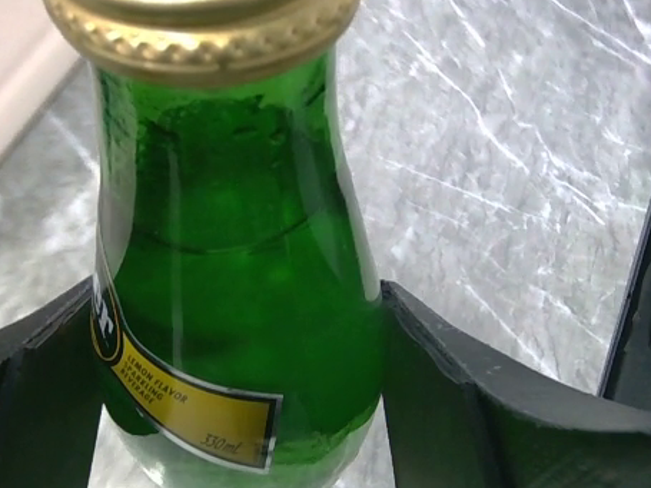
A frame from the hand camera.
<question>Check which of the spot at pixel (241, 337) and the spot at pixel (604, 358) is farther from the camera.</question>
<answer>the spot at pixel (604, 358)</answer>
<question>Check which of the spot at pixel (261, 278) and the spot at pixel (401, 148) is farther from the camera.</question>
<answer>the spot at pixel (401, 148)</answer>
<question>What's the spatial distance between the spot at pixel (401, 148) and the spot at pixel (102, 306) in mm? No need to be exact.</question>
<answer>approximately 295 mm</answer>
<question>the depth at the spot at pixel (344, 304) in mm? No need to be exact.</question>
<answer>approximately 93 mm</answer>
